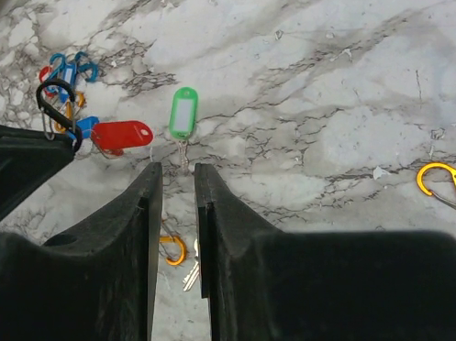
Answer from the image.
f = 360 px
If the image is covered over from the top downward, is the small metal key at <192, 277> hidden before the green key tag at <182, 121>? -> no
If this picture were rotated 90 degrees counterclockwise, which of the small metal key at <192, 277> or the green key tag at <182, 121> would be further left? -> the green key tag
